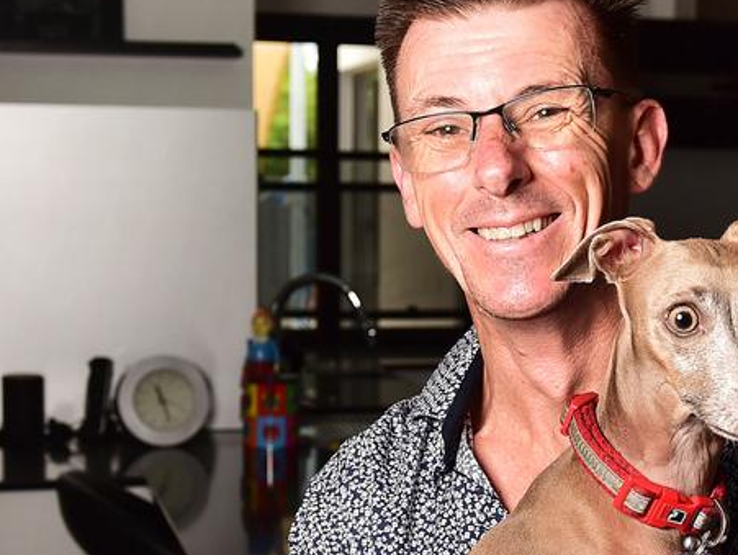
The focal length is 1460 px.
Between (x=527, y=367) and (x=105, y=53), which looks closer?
(x=527, y=367)

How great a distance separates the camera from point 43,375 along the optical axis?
403 centimetres

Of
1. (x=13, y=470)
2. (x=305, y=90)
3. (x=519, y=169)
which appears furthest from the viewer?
(x=305, y=90)

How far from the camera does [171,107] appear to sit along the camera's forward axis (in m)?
4.21

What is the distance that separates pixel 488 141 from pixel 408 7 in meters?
0.18

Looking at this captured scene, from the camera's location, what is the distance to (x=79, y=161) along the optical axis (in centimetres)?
401

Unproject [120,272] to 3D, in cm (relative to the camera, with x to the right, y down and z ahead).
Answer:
(-68, -1, 405)

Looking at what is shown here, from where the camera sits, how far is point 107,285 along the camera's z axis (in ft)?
13.3

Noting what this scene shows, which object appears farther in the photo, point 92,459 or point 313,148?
point 313,148

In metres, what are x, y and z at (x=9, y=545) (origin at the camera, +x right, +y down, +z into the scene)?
(-0.84, 0.63, 3.43)

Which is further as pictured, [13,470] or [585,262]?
[13,470]

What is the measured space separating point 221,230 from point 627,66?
9.17 feet

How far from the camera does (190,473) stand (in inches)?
135

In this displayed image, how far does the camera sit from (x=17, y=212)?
400 centimetres

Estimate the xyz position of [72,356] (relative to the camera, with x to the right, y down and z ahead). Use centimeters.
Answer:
(-81, 22, 404)

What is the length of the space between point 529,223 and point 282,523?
5.07 ft

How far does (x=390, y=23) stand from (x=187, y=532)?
148 cm

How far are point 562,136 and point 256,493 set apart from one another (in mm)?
1938

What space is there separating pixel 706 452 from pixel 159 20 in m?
3.43

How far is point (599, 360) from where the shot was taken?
1.36m

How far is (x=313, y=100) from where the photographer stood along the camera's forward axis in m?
5.65

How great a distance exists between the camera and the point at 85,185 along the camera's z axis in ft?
13.2

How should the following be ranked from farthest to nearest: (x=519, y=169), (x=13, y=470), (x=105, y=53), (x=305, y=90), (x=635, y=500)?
(x=305, y=90) → (x=105, y=53) → (x=13, y=470) → (x=519, y=169) → (x=635, y=500)
